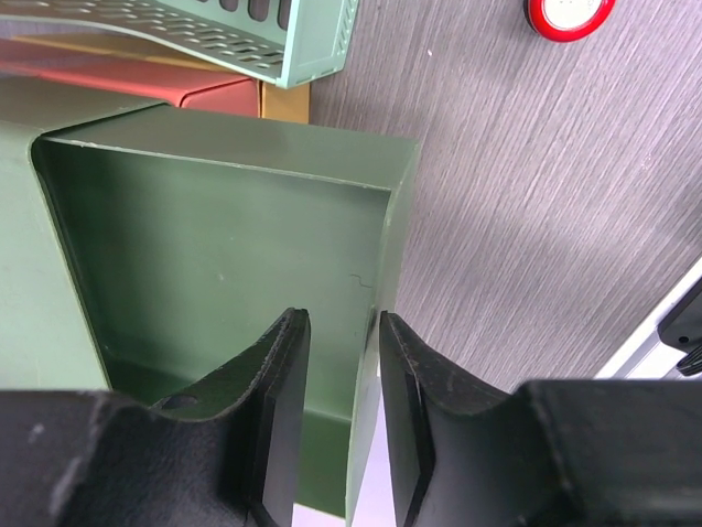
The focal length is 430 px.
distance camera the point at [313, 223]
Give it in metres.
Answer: 0.209 metres
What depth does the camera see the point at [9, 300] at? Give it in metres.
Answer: 0.193 metres
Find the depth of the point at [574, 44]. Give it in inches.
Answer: 10.0 inches
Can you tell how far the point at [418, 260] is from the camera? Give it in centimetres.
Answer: 36.4 centimetres
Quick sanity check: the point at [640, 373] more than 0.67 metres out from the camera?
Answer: Nope
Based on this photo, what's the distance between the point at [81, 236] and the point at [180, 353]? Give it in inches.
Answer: 3.8 inches
